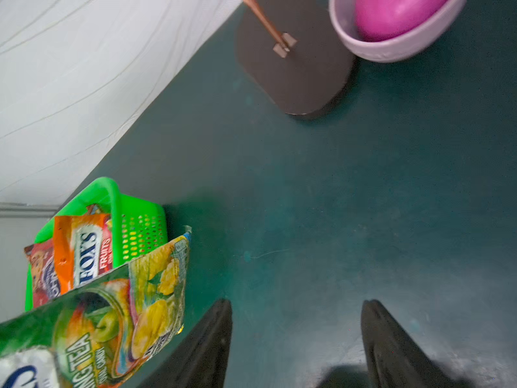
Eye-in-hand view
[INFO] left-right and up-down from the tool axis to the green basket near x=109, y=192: 0.272m left and 0.059m down.
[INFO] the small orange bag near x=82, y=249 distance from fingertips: 0.420m.
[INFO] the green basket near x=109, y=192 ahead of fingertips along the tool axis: 0.227m.
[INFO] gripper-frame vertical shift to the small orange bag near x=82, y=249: 0.146m down.
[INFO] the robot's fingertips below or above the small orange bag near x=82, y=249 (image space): Below.
